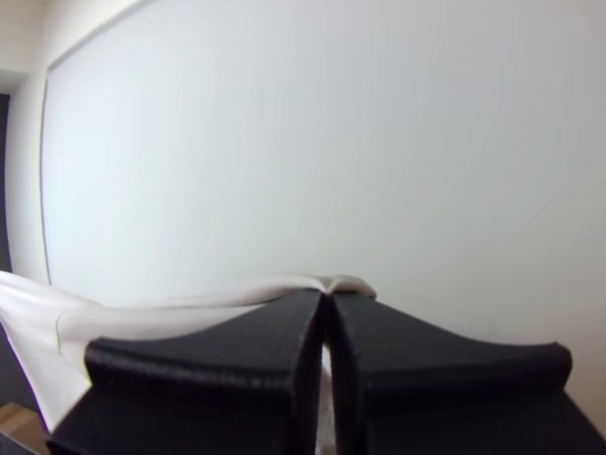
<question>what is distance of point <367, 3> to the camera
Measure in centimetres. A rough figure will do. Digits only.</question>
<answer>47</answer>
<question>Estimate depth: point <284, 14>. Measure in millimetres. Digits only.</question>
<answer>521</answer>
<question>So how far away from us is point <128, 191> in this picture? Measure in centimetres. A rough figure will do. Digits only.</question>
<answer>71</answer>
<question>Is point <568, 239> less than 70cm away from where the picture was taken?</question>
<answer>Yes.</answer>
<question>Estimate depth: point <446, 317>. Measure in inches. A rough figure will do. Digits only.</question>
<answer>19</answer>
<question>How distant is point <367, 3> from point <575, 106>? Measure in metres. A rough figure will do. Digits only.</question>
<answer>0.36</answer>
